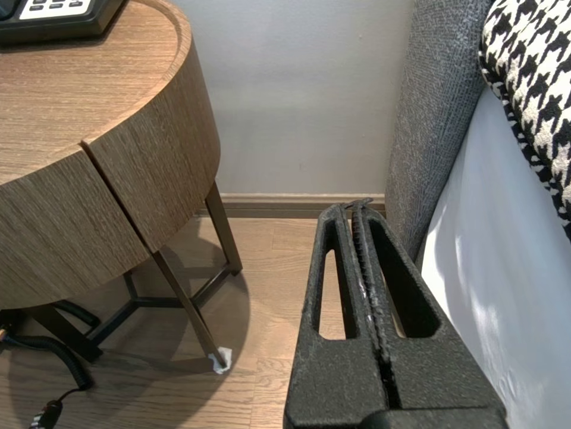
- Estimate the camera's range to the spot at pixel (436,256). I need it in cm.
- 49.6 cm.
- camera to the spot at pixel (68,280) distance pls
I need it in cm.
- 37.4 cm.
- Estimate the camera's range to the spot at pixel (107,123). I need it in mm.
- 321 mm.
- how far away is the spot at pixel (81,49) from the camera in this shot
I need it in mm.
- 437 mm.
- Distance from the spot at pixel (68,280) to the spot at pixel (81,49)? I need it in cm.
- 26.0 cm.
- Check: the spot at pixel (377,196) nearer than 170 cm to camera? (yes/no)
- Yes.
